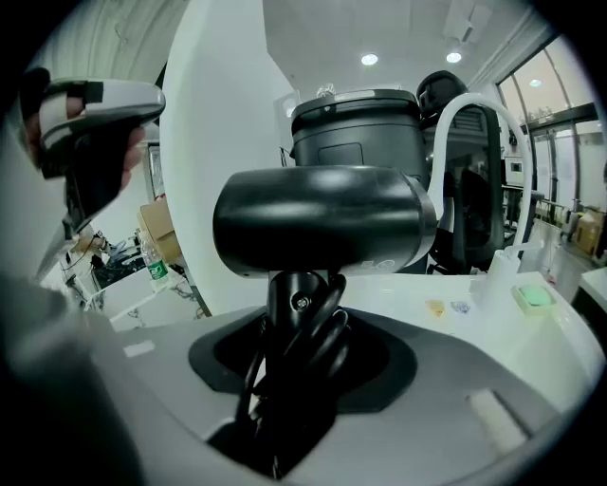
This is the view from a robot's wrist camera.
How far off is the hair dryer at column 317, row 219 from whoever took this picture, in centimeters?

Roughly 7.8 cm.

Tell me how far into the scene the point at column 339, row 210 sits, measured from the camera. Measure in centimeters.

Roughly 7.7 cm from the viewpoint.

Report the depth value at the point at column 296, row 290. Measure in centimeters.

It's 8.6 cm away.

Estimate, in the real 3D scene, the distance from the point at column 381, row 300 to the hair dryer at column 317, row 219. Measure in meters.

Looks like 0.265 m.

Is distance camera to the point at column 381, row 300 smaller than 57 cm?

yes

